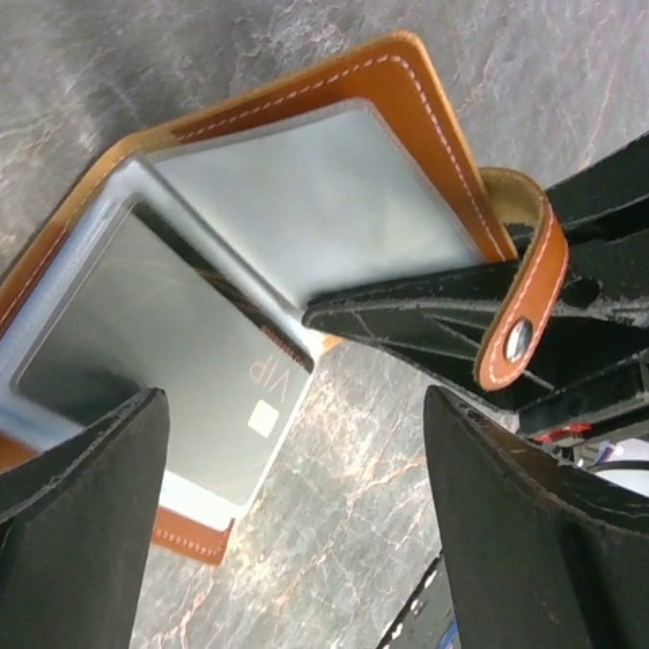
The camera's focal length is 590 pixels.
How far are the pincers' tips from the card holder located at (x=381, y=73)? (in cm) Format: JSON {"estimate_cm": 7.9}
